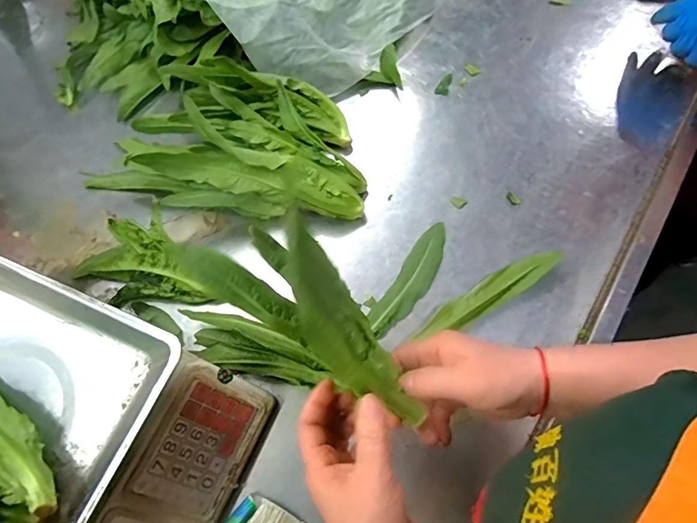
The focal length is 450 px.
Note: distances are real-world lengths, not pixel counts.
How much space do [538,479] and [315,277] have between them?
0.577 ft

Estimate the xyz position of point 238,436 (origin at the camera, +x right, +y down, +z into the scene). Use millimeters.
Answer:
(-106, 169, 435)

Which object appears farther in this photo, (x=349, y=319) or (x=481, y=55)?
(x=481, y=55)

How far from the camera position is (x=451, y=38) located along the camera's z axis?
2.195 feet

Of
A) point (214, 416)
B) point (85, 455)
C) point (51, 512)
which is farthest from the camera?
point (214, 416)

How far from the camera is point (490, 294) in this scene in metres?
0.499

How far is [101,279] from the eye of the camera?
53.8 cm

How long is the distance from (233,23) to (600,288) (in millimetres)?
528

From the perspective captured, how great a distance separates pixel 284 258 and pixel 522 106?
0.476 meters

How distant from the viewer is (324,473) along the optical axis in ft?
1.022

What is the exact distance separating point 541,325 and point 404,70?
0.405 meters

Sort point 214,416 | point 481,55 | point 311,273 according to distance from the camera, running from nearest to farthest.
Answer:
point 311,273
point 214,416
point 481,55

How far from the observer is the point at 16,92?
2.231 ft

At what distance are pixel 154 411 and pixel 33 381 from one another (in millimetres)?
111

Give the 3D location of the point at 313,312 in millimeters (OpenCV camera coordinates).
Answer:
(-23, 34, 300)

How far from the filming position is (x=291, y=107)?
0.556 metres

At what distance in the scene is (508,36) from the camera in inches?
26.12

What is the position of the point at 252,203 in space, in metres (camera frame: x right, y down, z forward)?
(-0.112, -0.068, 0.530)

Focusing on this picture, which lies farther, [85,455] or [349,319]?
[85,455]

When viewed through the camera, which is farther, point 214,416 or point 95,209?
point 95,209

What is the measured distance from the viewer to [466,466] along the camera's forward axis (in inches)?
17.51

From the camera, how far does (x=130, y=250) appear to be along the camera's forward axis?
0.523m

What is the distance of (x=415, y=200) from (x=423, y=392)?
288 mm
